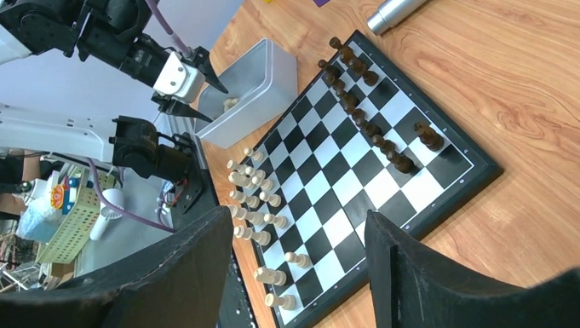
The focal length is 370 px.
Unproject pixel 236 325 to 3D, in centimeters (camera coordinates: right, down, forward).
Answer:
(-7.0, 21.2, 47.7)

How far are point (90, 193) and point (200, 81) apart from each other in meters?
0.66

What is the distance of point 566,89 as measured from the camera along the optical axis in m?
0.28

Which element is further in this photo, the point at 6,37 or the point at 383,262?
the point at 6,37

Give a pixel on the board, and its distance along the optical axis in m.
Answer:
(363, 140), 0.405 m

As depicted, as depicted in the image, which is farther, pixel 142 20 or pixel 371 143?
pixel 142 20

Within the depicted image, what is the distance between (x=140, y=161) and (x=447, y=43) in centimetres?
51.8

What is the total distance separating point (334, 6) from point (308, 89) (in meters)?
0.16

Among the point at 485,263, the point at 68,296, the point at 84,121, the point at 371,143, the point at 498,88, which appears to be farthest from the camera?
the point at 84,121

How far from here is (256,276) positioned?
0.40 m

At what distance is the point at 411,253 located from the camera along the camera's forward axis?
0.09m

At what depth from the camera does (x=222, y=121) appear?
58.7 centimetres

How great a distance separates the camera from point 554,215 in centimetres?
26.0

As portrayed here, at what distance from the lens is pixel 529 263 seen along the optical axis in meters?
0.26

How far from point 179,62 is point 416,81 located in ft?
0.94

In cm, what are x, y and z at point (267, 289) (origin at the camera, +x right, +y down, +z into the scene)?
(-2.6, 15.0, 43.5)

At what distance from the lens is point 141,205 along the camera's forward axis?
0.85 metres

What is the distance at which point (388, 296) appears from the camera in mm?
98
